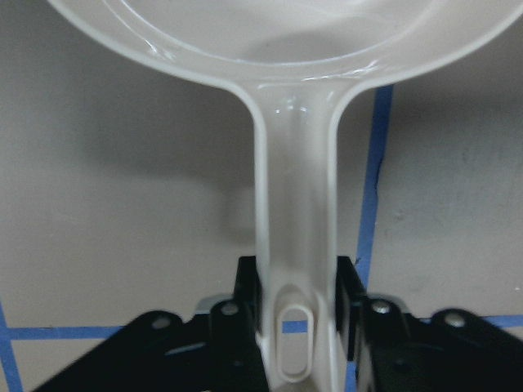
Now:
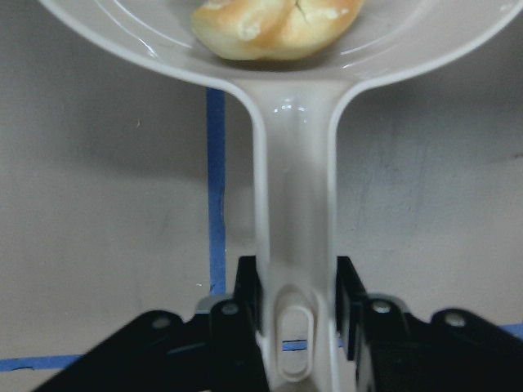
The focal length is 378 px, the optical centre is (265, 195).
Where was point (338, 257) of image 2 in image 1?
on the gripper
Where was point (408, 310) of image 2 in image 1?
on the gripper
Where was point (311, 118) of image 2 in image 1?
moved
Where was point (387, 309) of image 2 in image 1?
on the gripper
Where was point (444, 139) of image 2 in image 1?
out of view
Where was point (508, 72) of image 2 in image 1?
out of view
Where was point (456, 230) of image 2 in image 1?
out of view
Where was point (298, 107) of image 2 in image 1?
moved
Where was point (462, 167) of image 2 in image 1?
out of view
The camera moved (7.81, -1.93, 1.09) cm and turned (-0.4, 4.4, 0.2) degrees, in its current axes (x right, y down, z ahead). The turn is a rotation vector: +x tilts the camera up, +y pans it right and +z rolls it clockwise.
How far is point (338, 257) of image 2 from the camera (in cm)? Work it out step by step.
Same point in image 1: it moves with the camera, so can't triangulate
Estimated depth ~ 14.5 cm
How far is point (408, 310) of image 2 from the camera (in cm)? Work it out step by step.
Same point in image 1: it moves with the camera, so can't triangulate
Estimated depth ~ 10.7 cm
